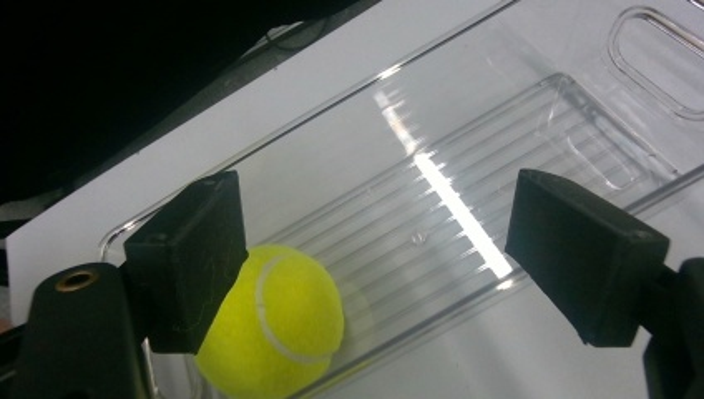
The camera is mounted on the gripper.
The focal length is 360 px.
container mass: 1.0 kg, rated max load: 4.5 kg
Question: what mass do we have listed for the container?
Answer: The container's mass is listed as 1.0 kg.

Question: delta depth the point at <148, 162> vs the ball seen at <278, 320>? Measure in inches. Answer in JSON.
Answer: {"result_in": 5.5}

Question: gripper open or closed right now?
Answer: Open, fingers apart

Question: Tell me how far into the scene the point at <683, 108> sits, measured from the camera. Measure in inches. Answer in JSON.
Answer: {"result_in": 7.4}

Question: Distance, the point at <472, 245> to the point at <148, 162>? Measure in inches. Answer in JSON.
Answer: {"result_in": 9.6}

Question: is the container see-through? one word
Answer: Yes

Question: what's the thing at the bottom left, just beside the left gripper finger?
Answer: It's a yellow-green tennis ball.

